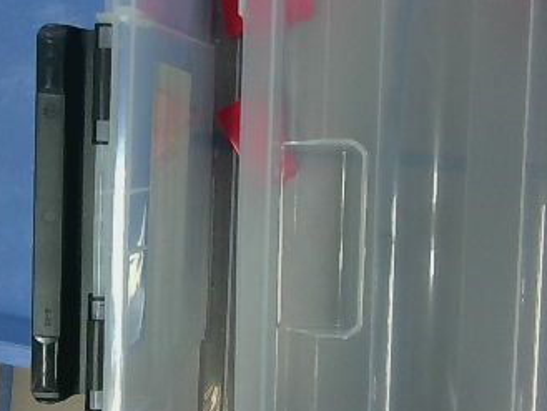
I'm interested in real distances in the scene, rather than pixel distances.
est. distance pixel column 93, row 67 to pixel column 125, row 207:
2.7 in
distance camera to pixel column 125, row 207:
13.1 in
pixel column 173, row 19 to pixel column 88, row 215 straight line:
4.2 in
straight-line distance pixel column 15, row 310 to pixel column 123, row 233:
8.3 in
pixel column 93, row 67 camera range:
13.7 in
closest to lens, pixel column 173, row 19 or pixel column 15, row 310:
Pixel column 173, row 19
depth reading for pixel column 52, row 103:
13.6 in
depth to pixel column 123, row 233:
13.1 in
